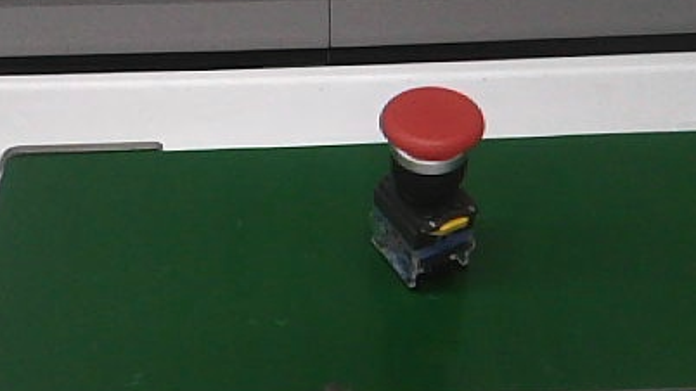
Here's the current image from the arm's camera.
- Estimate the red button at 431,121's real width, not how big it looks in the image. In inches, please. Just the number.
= 1.4
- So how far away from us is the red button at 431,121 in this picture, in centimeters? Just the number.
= 29.9
